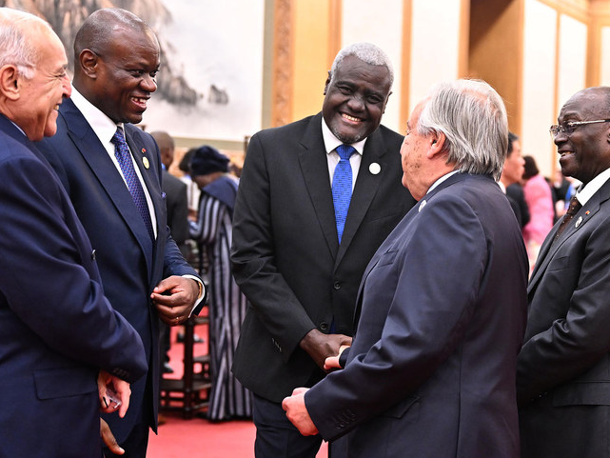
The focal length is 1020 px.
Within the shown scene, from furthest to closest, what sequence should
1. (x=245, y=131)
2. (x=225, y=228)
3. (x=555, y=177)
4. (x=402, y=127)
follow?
1. (x=555, y=177)
2. (x=402, y=127)
3. (x=245, y=131)
4. (x=225, y=228)

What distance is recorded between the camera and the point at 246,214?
10.0 ft

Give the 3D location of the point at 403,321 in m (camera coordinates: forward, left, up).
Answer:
(2.17, -0.21, -0.20)

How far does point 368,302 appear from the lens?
2317 millimetres

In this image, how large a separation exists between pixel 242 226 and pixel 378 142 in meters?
0.48

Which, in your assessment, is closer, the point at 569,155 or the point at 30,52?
the point at 30,52

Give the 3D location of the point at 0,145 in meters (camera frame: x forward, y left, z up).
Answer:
(2.09, 0.62, 0.17)

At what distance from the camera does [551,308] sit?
2.78m

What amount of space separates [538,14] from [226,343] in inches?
572

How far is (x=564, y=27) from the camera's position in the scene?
21.1 m

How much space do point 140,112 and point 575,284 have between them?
1268 millimetres

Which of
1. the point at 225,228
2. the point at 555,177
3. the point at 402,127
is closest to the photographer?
the point at 225,228

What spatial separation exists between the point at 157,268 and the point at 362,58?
2.78ft

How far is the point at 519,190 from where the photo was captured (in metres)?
8.89

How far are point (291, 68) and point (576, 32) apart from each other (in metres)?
11.5

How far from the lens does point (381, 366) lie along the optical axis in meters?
2.16

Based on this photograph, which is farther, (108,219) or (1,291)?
(108,219)

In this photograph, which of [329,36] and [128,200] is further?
[329,36]

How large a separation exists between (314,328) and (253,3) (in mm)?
9433

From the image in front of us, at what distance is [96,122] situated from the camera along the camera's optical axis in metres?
2.68

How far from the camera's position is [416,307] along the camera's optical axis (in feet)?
7.08

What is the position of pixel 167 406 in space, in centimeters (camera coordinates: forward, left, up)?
(724, 98, -125)

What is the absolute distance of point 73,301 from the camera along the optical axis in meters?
2.10
